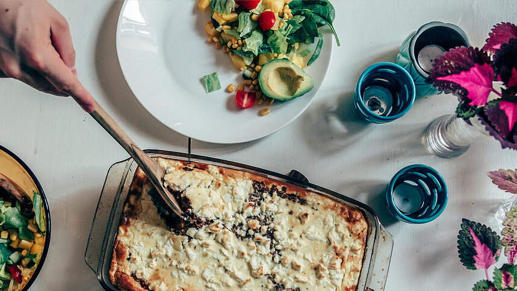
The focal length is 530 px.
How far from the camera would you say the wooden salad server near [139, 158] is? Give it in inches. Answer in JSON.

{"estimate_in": 21.4}

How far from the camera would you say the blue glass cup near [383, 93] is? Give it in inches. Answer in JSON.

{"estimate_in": 27.3}

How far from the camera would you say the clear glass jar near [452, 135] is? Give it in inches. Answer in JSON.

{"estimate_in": 26.5}

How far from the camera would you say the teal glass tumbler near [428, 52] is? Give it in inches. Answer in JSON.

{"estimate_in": 26.4}

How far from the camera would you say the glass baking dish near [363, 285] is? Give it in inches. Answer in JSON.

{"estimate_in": 25.2}

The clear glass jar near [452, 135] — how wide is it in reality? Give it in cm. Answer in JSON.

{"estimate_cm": 5.4}

